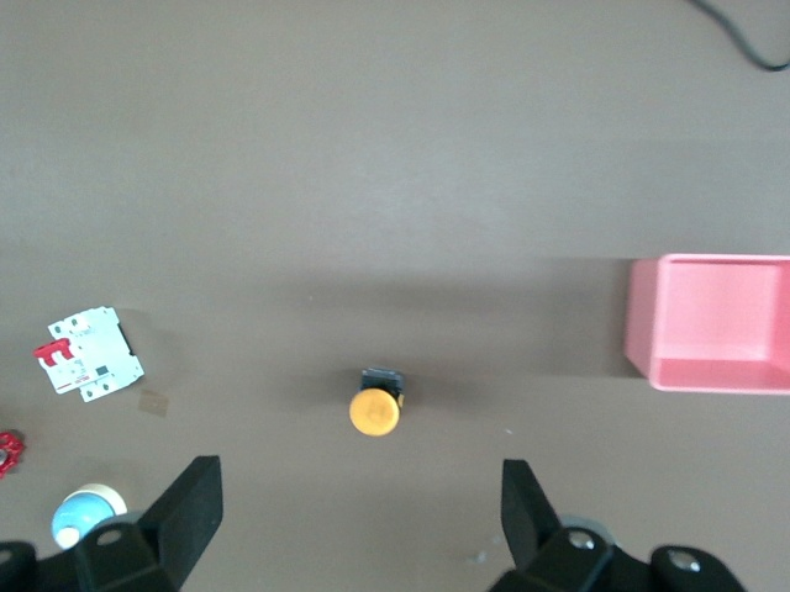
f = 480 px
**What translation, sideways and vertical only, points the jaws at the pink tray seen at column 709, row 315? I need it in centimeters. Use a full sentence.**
In the plane normal to the approach direction, the tool must move to align with the pink tray seen at column 709, row 315 by 29.9 centimeters right and 1.2 centimeters up.

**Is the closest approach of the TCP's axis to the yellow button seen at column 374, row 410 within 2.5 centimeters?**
nope

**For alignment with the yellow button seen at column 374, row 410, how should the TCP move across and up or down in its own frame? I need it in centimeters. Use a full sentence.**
The alignment correction needed for the yellow button seen at column 374, row 410 in the gripper's own frame is 0.6 centimeters left and 5.6 centimeters down.

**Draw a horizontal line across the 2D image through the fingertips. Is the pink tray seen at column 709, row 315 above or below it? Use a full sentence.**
The pink tray seen at column 709, row 315 appears above the fingertips in the 2D image.

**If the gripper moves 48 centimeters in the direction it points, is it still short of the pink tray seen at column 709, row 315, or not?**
nope

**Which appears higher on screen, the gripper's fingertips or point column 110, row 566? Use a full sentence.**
The gripper's fingertips are higher in the photo.

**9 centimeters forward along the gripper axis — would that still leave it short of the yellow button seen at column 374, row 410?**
yep

